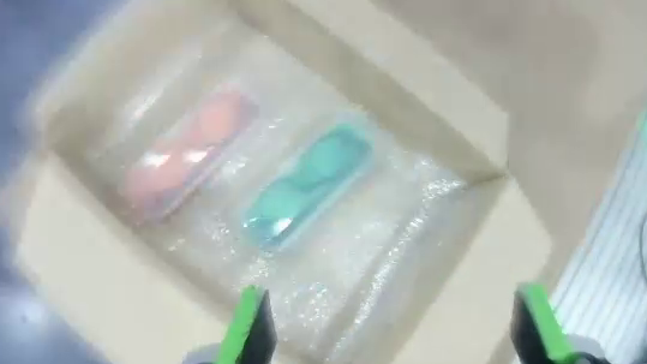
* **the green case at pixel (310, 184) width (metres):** 0.047
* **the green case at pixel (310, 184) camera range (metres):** 0.453
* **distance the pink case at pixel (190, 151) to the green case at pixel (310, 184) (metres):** 0.132
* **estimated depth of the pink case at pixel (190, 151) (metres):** 0.427
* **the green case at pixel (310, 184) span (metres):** 0.157
